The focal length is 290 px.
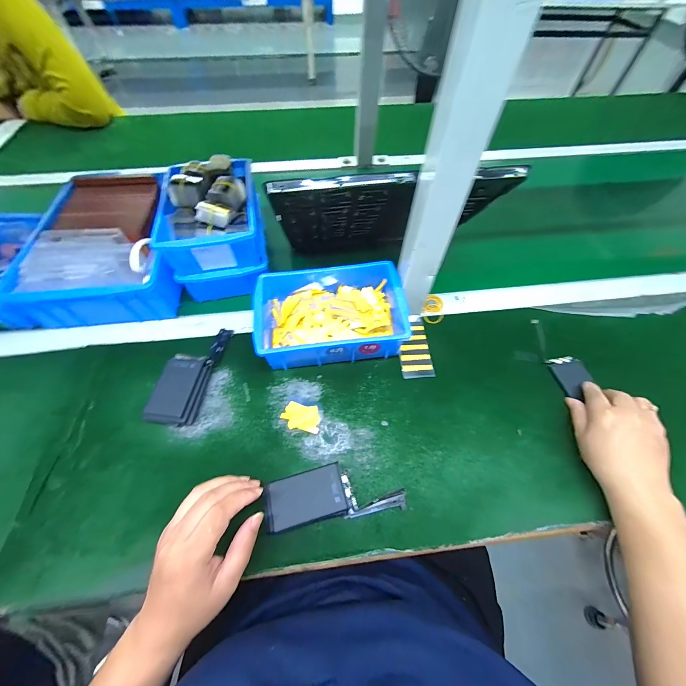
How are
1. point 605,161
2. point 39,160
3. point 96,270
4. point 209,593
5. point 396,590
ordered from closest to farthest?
point 209,593 → point 396,590 → point 96,270 → point 39,160 → point 605,161

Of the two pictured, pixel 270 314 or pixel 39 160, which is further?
pixel 39 160

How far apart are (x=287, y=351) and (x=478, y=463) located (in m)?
0.269

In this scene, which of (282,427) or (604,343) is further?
(604,343)

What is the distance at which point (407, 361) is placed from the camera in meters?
0.419

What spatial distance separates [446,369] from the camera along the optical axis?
1.356 feet

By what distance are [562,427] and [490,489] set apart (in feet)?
0.431

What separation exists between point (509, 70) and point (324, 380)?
0.348 metres

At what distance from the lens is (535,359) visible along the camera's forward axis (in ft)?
1.370

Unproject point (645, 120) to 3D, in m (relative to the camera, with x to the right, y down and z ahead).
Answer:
(1.207, -0.886, 1.162)

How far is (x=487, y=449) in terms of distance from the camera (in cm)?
35.8

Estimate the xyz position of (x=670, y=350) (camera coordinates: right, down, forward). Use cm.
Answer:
(47.9, 1.1, 42.6)

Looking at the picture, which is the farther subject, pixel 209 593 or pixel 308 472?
pixel 308 472

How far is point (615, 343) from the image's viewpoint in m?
0.437

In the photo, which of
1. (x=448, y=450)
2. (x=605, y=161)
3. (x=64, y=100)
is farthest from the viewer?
(x=605, y=161)

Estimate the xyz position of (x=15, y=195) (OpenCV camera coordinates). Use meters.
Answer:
(-0.901, -0.406, 0.801)

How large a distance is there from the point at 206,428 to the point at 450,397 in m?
0.321

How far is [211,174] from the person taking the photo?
44.3 centimetres

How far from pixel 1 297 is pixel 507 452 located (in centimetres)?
68.6

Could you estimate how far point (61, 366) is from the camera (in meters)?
0.414

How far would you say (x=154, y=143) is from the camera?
79.7 centimetres

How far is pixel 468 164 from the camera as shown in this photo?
0.863 ft

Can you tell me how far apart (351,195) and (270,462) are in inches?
13.12
